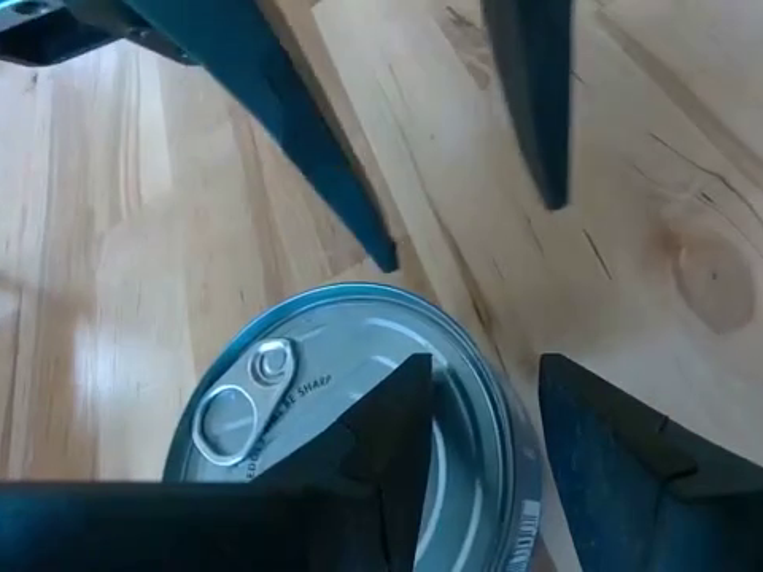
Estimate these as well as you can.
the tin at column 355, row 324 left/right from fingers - left: 31 millimetres
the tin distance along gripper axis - 16 millimetres
